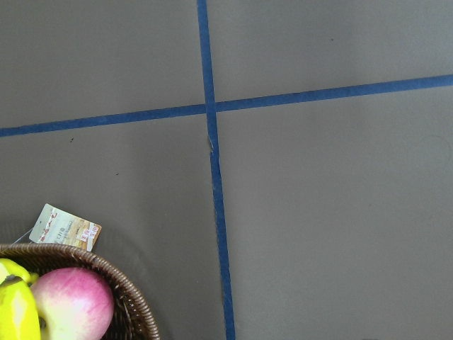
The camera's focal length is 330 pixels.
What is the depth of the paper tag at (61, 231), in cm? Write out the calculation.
True size ≈ 7.0 cm
Edge pixels: (37, 221), (92, 244)
Size in pixels = √((92 - 37)² + (244 - 221)²) = 60 px
Depth = focal length × true size / size in pixels = 330 × 7.0 / 60 = 38.5 cm
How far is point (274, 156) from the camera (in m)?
0.335
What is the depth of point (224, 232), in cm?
34.6
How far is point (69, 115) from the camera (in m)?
0.365
